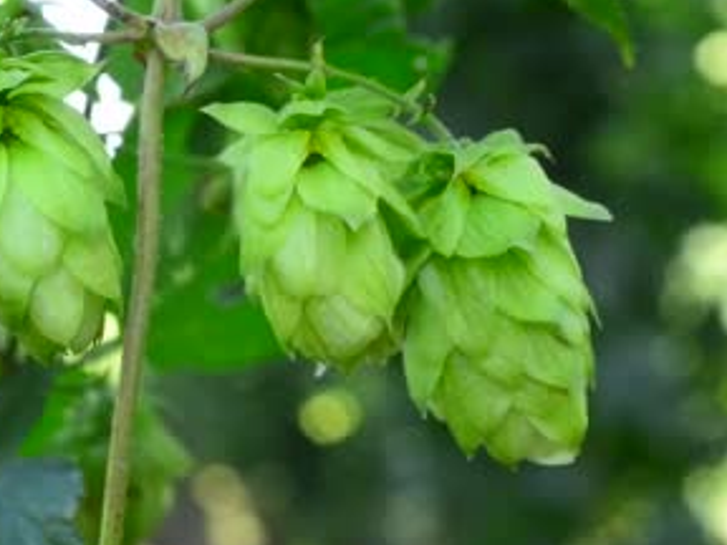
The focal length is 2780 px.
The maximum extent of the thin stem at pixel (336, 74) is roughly 4 centimetres.
